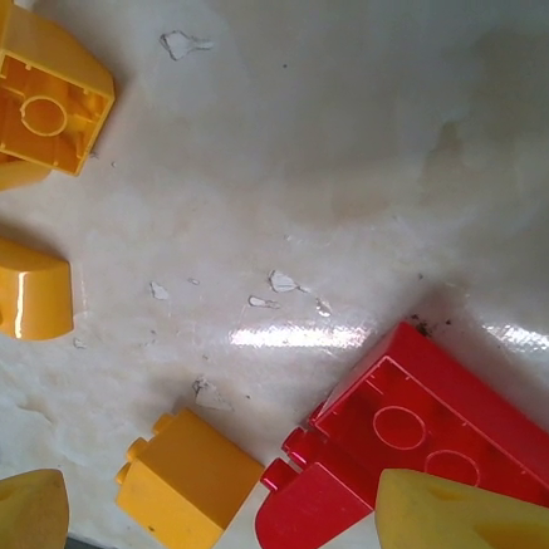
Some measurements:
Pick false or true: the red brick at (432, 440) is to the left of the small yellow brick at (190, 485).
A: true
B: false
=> B
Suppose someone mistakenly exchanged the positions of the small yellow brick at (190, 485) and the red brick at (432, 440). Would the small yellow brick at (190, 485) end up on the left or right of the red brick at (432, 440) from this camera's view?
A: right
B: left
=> A
